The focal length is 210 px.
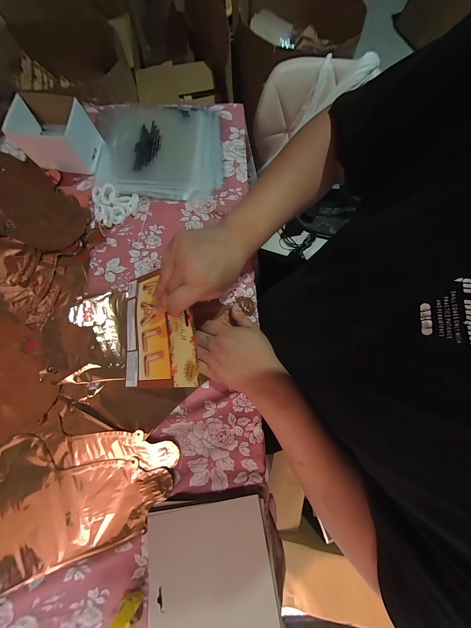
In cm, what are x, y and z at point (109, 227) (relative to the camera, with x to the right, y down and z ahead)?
(-25.1, -17.2, 41.5)

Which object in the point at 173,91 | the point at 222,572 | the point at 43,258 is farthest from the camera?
the point at 173,91

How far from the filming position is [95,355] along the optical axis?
1.177 feet

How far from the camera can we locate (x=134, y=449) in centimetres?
33.0

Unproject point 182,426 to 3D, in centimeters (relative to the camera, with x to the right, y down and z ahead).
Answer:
(-8.7, 18.6, 34.4)

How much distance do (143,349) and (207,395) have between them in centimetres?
13.2

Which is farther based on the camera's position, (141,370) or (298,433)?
(141,370)

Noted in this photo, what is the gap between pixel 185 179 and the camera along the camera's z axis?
426 mm

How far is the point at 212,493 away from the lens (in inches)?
12.58

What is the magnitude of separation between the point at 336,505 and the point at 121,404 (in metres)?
0.337

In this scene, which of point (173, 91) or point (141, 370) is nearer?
point (141, 370)

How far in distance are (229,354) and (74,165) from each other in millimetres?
490

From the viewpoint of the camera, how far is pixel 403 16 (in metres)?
1.275

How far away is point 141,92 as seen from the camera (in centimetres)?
106.1

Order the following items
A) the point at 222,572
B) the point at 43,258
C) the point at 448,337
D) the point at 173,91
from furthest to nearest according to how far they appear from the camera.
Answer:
1. the point at 173,91
2. the point at 43,258
3. the point at 222,572
4. the point at 448,337

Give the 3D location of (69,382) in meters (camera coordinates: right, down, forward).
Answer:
(-0.274, 0.113, 0.344)

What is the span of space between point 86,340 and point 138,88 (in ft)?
4.567

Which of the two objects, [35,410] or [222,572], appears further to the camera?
[35,410]

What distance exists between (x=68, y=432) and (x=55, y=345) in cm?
14.5

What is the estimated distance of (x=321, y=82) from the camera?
614 millimetres

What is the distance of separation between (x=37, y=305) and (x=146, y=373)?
24.7cm

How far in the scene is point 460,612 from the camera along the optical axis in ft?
0.514

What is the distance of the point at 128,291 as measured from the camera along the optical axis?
390mm
